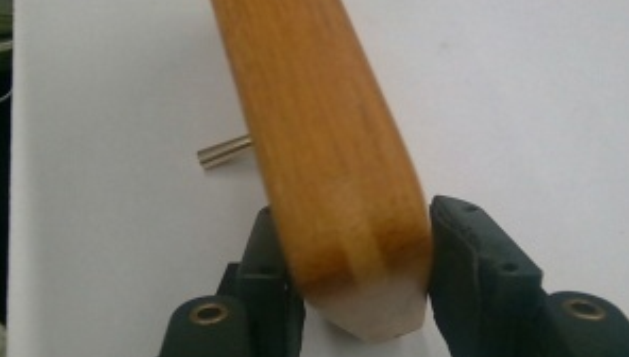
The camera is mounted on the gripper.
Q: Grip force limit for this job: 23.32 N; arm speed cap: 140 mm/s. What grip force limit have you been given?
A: My grip force limit is 23.32 N.
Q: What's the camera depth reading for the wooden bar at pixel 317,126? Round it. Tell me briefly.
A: Roughly 3 inches.
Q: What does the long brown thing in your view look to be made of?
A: Varnished wood
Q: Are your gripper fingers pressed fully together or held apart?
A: Held apart
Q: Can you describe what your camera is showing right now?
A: A smooth, brown object with a pale, angled tip sits between my two dark gripper fingers above a plain white surface, with a small metal rod sticking out to its left.
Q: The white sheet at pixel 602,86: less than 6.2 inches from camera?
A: no
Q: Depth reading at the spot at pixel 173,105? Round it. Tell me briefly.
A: Looks like 8 inches.
